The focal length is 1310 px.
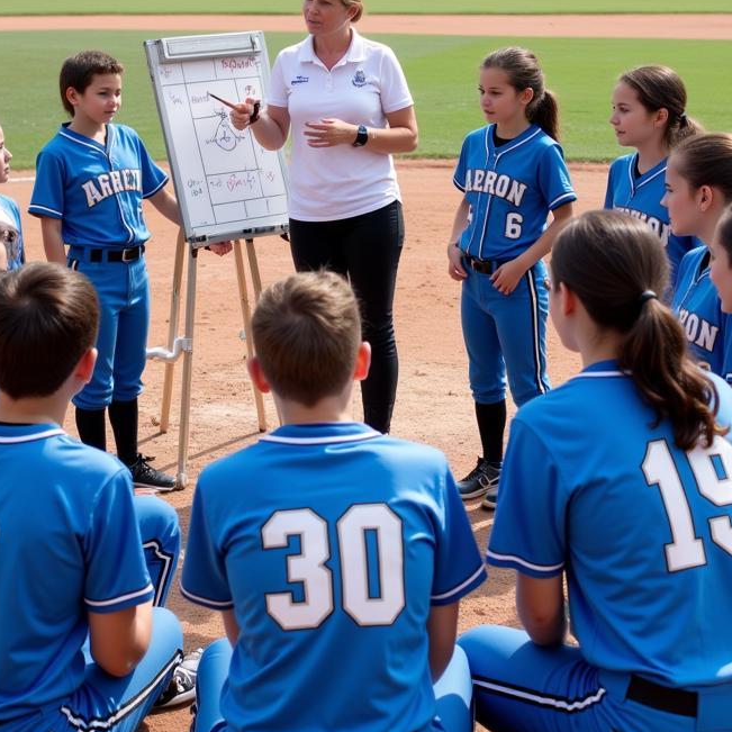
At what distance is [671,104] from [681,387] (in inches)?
101

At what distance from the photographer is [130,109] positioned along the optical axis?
17.3 m

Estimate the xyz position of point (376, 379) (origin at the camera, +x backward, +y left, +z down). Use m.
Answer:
(-5.75, -0.04, 0.06)

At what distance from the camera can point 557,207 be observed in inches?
219

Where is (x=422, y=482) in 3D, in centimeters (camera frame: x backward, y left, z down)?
(-305, -13, 27)

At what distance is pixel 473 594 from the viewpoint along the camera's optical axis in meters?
4.83

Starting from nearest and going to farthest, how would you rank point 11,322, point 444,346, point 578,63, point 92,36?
point 11,322
point 444,346
point 578,63
point 92,36

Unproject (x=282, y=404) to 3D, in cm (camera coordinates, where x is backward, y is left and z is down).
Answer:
(-307, 20, 9)

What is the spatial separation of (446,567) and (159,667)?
37.3 inches

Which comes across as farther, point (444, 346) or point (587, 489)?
point (444, 346)

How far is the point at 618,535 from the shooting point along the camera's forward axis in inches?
122

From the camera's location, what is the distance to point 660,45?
88.5 ft

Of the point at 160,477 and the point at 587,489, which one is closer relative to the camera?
the point at 587,489

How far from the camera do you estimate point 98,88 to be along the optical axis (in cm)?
555

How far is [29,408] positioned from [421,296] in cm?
594

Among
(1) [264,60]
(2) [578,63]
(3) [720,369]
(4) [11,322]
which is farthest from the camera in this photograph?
(2) [578,63]

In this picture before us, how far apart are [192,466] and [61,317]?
3.15m

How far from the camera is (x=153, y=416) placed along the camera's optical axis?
697 centimetres

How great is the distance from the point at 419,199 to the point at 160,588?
8236 millimetres

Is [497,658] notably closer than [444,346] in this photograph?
Yes

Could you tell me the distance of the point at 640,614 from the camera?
311 centimetres

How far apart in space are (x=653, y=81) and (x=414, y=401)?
230cm

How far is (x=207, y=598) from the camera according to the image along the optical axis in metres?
3.14
